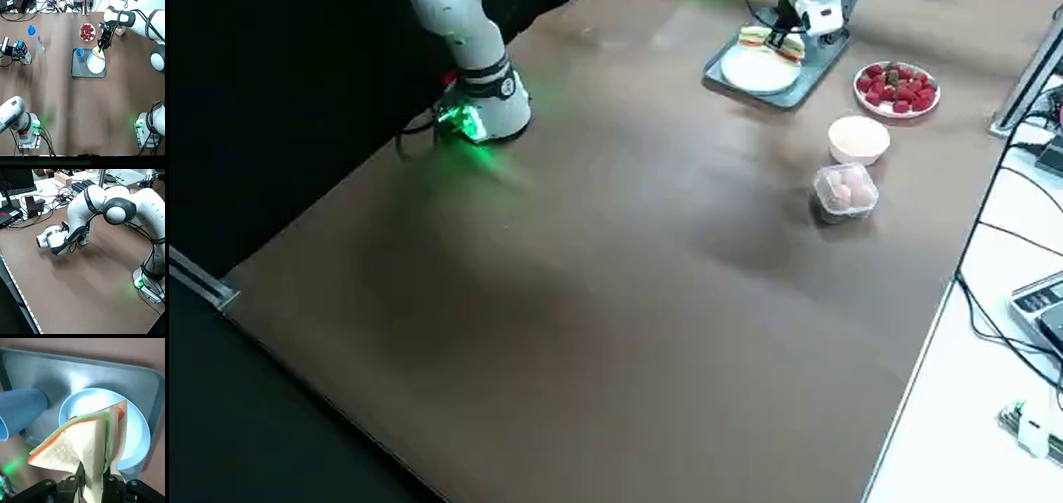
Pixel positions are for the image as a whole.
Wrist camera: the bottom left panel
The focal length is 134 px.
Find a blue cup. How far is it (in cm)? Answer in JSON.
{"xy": [13, 412], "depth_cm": 21.0}
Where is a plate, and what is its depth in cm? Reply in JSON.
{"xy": [137, 431], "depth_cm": 23.8}
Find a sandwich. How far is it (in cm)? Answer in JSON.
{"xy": [85, 445], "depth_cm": 12.2}
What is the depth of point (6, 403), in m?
0.206
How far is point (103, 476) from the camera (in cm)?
11.9
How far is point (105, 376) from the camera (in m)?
0.218
